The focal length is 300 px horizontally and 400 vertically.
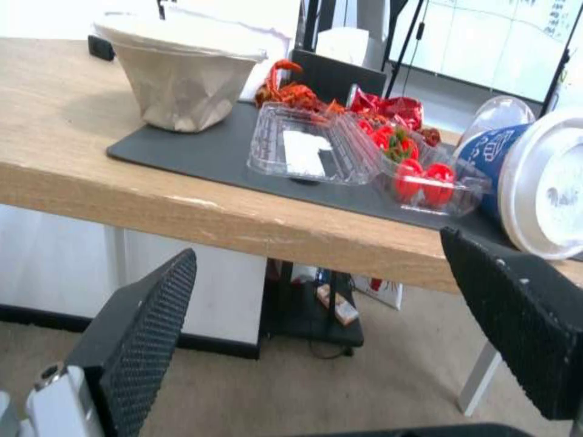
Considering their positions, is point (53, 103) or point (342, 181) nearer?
point (342, 181)

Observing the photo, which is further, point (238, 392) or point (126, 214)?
point (238, 392)

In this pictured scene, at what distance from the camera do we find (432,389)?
1.128 m

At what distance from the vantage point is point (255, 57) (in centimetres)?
27.7

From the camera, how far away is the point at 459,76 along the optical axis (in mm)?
2389

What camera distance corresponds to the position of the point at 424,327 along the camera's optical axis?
1.397 meters

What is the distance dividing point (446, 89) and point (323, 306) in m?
2.357

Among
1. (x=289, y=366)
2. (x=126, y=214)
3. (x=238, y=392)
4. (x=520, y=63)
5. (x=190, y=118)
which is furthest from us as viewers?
(x=520, y=63)

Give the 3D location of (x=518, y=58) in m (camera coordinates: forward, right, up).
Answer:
(2.360, 1.839, 1.023)

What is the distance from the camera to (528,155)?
0.206 m

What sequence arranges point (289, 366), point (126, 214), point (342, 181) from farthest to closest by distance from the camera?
point (289, 366) > point (342, 181) > point (126, 214)

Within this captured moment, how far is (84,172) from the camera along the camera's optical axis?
0.593 ft

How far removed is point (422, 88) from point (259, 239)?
3.006 metres

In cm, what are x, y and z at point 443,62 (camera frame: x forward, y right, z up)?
(235.0, 122.2, 98.7)

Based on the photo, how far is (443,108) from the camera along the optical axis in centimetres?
281.2

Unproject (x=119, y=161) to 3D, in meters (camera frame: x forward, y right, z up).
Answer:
(0.205, -0.120, 0.034)

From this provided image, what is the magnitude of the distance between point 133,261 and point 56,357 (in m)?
0.330

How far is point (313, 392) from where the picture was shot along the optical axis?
100.7cm

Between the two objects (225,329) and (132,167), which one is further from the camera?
(225,329)

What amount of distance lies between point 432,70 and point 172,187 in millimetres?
2658

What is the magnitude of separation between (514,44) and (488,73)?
226 mm

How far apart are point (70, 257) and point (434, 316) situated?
1.539 m

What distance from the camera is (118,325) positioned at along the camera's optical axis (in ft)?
0.252
